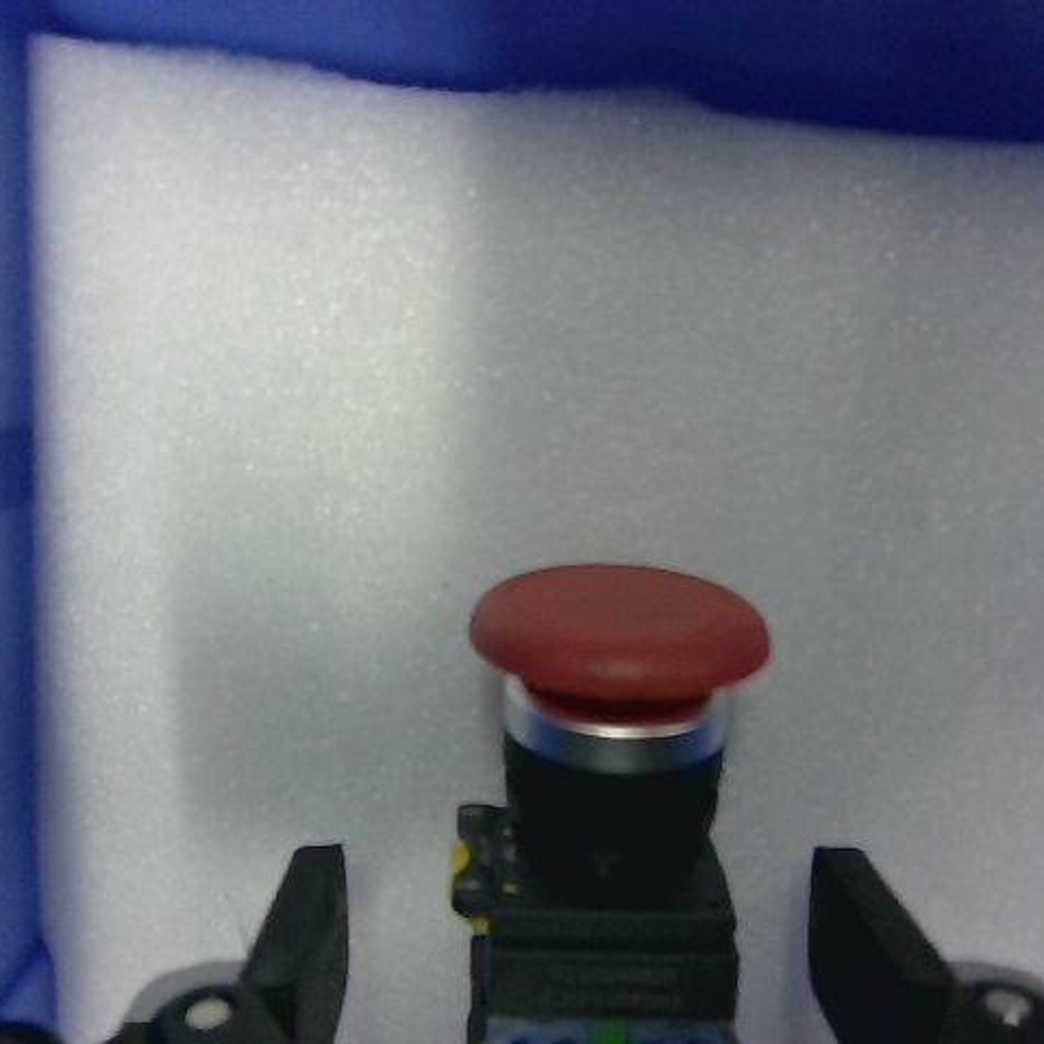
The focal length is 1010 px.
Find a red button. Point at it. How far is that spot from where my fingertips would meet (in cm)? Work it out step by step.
Where the fingertips would meet: pixel (590, 887), depth ≈ 16.0 cm
Red button: pixel (605, 636), depth ≈ 12.2 cm
Ahead = object depth − fingertip depth = 12.2 − 16.0 = -3.8 cm
Right of the fingertips ≈ -0.1 cm
Down from the fingertips ≈ -4.4 cm
Distance = √(ahead² + right² + down²) = √((-3.8)² + (-0.1)² + (-4.4)²) = 5.8 cm
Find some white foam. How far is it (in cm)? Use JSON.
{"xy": [388, 349], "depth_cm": 14.5}
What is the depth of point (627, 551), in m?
0.152
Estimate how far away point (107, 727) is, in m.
0.155
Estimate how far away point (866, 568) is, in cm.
15.2
